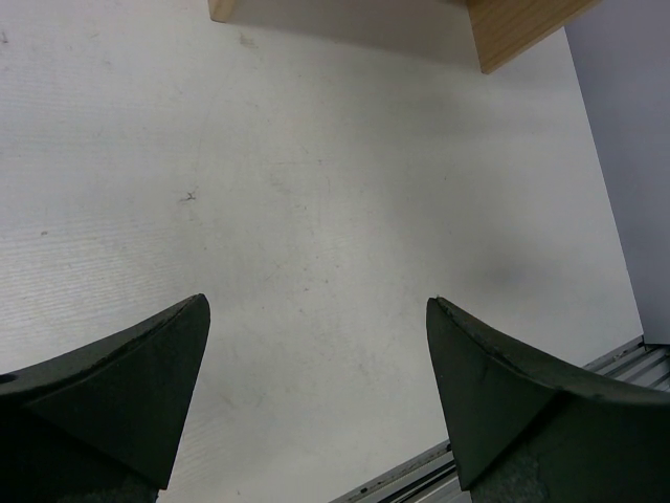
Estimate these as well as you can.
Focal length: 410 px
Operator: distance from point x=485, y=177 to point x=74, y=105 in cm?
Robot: The distance is about 46.4cm.
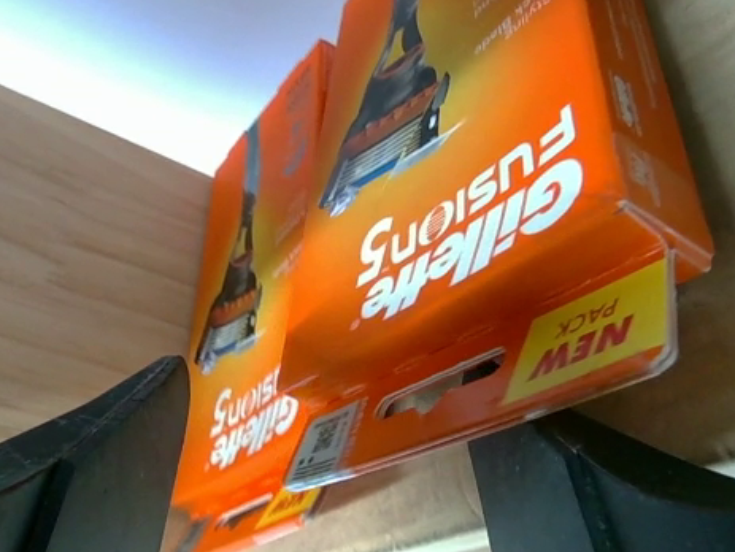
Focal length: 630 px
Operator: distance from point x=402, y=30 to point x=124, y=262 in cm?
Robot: The distance is about 15.9cm.
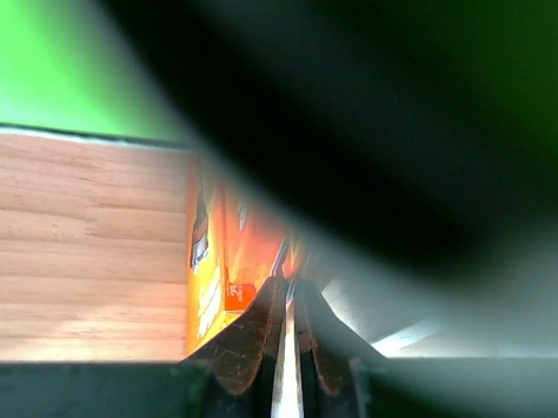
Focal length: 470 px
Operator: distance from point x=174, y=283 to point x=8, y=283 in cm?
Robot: The distance is about 9.3cm.
